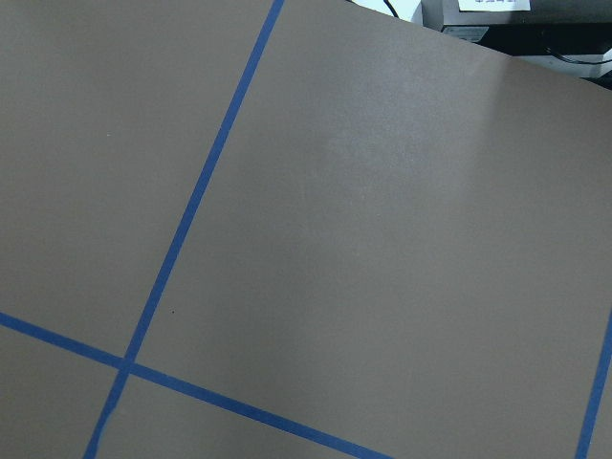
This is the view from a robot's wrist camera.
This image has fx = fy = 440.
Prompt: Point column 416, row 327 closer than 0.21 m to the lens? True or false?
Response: False.

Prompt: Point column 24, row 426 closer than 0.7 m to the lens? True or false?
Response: True.

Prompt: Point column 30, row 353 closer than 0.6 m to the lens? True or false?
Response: True.

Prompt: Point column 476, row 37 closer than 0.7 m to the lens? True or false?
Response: True.

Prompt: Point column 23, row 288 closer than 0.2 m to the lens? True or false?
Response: False.

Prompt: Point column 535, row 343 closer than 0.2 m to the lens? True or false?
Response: False.

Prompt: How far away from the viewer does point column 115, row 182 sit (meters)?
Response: 0.415 m.

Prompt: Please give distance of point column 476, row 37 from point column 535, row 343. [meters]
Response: 0.336 m.

